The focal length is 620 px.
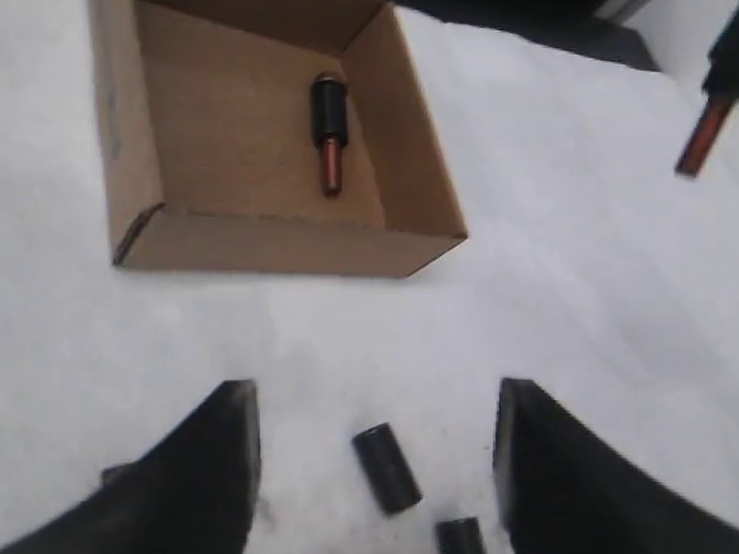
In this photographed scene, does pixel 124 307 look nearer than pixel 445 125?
Yes

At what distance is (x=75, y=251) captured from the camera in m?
0.235

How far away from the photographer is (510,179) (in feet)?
1.338

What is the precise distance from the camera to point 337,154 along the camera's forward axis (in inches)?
12.48

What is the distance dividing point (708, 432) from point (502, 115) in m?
0.246

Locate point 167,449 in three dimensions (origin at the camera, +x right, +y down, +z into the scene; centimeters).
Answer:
(-2.8, 2.4, 9.0)

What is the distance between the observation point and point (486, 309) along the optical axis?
1.124 ft

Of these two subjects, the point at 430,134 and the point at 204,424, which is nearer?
the point at 204,424

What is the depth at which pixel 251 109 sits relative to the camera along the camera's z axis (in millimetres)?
314

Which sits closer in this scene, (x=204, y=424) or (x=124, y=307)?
(x=204, y=424)

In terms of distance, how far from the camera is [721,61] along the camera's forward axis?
264 mm

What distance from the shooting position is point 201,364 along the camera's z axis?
0.797 ft

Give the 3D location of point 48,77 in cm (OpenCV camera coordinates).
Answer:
(-13.3, -8.3, 26.0)

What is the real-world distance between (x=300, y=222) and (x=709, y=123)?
7.37 inches

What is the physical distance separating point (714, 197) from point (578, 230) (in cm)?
21.7

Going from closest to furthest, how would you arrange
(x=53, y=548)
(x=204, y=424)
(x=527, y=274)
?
(x=53, y=548), (x=204, y=424), (x=527, y=274)

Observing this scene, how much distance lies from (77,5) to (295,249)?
153 millimetres

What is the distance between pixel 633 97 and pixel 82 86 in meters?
0.474

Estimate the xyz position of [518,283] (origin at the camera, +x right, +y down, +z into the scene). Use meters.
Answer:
(0.088, 0.004, 0.367)

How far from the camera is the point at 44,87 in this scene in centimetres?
25.7

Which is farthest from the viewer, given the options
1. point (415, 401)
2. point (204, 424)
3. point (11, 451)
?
point (415, 401)

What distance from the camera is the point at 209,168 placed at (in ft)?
0.932

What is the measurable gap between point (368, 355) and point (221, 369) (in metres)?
0.071
